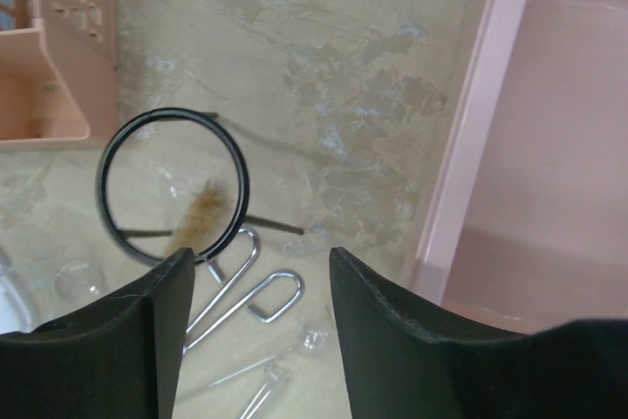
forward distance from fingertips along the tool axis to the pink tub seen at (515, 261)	6.6 cm
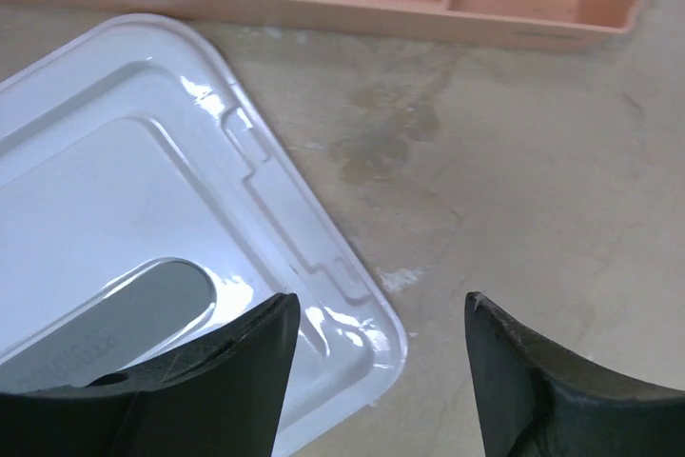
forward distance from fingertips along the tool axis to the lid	5.4 cm
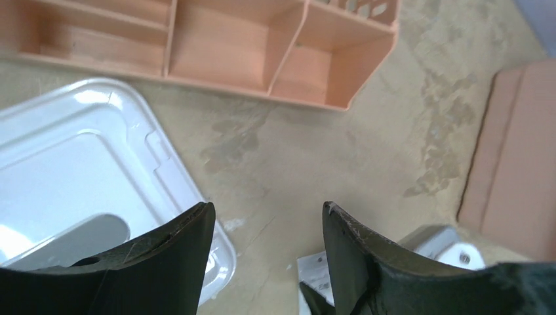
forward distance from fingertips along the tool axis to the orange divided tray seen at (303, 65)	18.0 cm
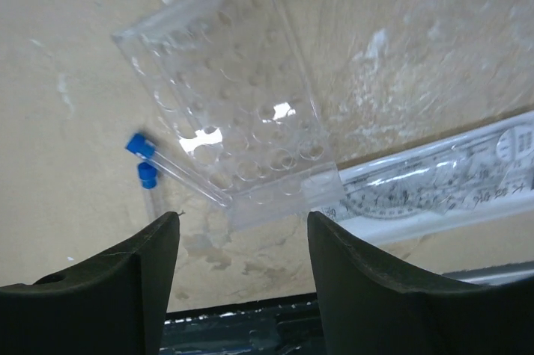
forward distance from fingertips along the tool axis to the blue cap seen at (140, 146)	7.0 cm
